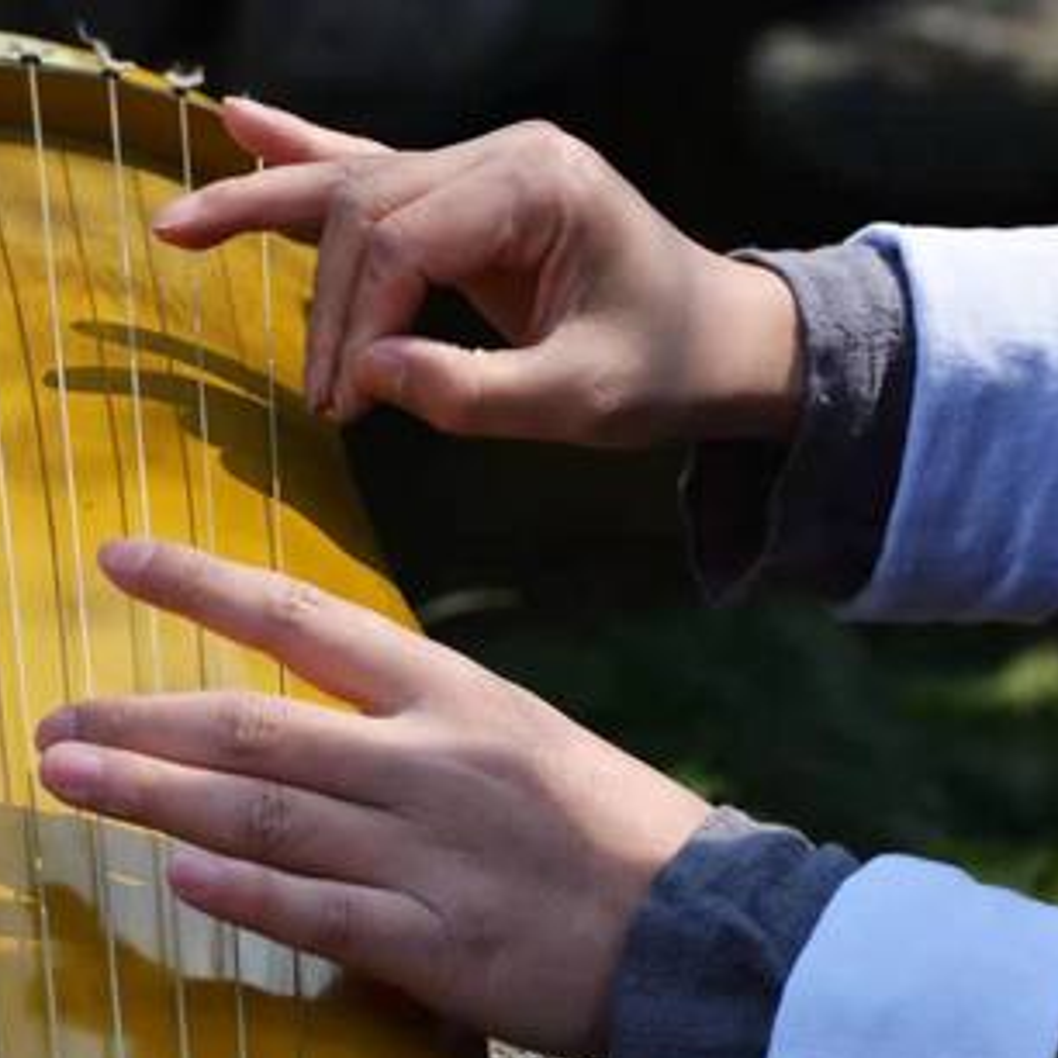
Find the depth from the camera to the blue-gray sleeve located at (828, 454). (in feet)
4.2 ft
